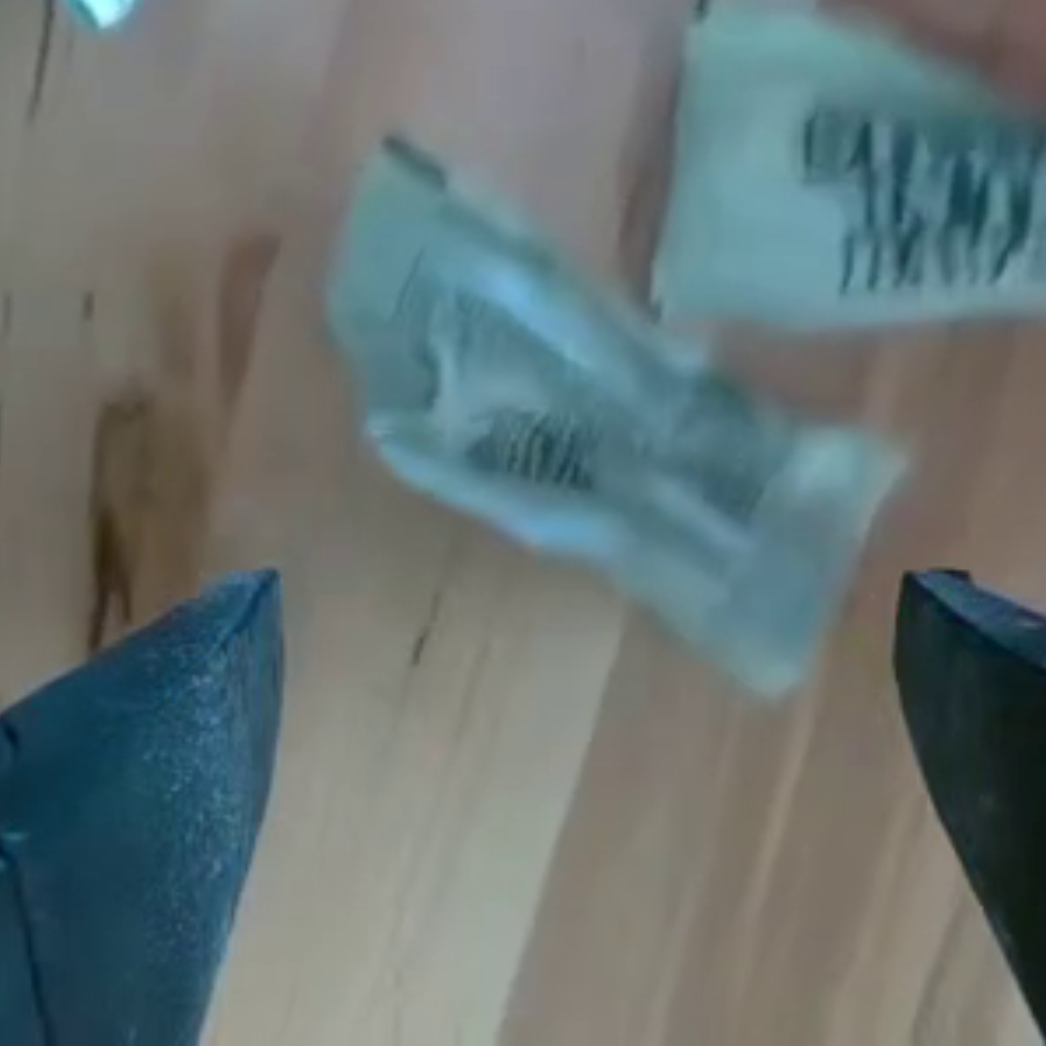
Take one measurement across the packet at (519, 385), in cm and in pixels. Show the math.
Actual size ≈ 6.0 cm
Endpoints: (336, 270), (840, 586)
Apparent size = √((840 − 336)² + (586 − 270)²) = 595 px
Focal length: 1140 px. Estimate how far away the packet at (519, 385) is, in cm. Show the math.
Distance from the camera = focal length × actual size ÷ apparent size = 1140 × 6.0 ÷ 595 = 11.5 cm
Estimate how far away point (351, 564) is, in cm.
11.5
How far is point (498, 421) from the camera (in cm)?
11.2
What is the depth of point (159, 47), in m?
0.11
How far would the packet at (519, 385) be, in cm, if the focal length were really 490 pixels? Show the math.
Distance from the camera = focal length × actual size ÷ apparent size = 490 × 6.0 ÷ 595 = 4.9 cm
